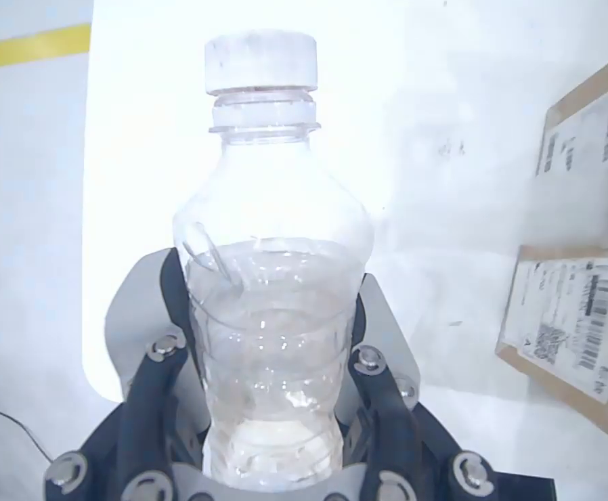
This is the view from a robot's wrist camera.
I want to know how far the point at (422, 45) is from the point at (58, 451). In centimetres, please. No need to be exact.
160 centimetres
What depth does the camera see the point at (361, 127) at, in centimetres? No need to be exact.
33 centimetres
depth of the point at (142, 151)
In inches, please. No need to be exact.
14 inches
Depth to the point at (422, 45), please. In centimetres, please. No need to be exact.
33 centimetres
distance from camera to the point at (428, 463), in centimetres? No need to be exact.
7 centimetres
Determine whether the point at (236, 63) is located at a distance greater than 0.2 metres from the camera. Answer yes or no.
no
